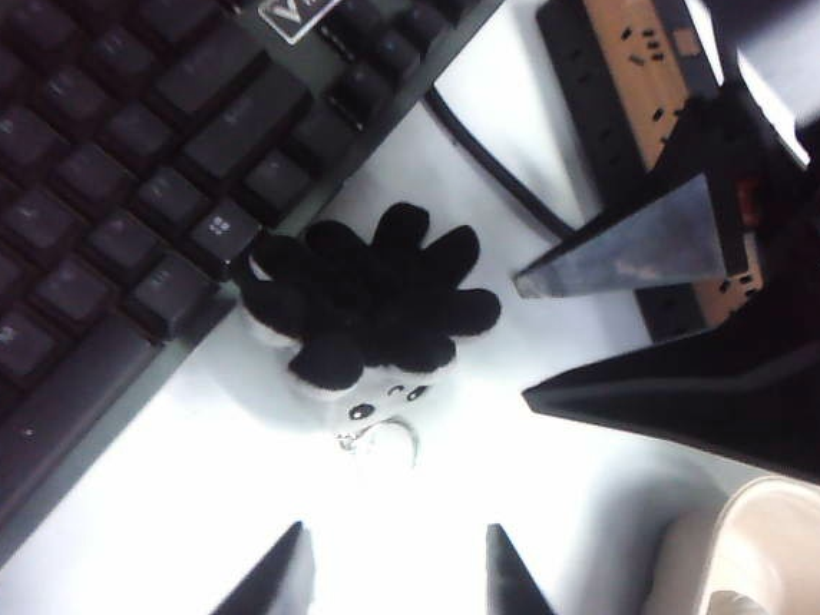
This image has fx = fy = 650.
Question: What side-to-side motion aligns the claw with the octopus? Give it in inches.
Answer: left by 0.9

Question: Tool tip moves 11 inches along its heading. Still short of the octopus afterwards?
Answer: No.

